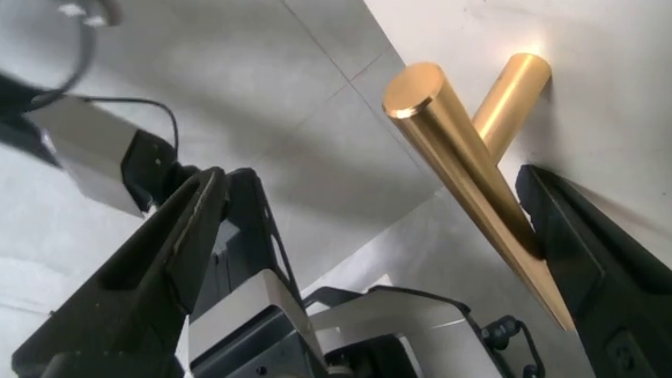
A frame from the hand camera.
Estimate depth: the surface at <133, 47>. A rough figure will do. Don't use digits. Fifty-eight centimetres.
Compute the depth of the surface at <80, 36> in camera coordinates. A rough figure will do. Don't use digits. Fifty-six centimetres.
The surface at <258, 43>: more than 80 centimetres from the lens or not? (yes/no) No.
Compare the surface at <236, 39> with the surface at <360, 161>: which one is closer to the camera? The surface at <236, 39>.
